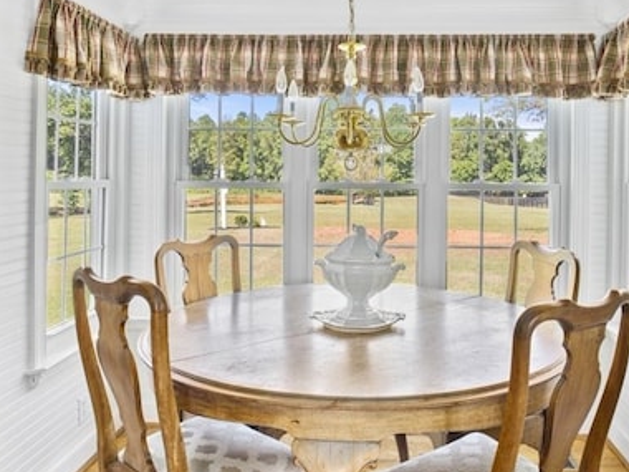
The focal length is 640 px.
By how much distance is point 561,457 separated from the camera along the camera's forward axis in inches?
64.2

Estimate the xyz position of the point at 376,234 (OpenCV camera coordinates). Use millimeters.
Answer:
(365, -13, 3732)

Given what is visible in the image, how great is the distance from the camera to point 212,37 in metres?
3.58

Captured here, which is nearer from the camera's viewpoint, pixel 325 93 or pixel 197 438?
pixel 197 438

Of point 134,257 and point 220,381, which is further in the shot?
point 134,257

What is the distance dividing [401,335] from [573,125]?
6.47ft

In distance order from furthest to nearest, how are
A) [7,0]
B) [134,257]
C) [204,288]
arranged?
[134,257] > [204,288] > [7,0]

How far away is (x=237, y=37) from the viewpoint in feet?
11.7

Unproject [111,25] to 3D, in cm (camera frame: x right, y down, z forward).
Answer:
(-104, -109, 335)

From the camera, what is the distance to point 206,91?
3.61 meters

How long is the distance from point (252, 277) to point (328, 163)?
2.62 feet

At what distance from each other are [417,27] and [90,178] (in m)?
1.92

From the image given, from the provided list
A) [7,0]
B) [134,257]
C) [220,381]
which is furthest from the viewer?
[134,257]

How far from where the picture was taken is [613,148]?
132 inches

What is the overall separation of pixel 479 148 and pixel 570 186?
0.55m

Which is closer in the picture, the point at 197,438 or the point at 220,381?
the point at 220,381

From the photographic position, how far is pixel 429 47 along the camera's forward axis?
3421 mm

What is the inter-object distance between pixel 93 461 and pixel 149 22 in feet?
7.61

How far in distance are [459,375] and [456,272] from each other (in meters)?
1.96

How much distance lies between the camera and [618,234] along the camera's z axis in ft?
10.8

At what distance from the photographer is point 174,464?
5.75 feet

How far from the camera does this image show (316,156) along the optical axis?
3737mm

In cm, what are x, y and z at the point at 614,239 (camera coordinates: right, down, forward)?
(160, 2, 333)
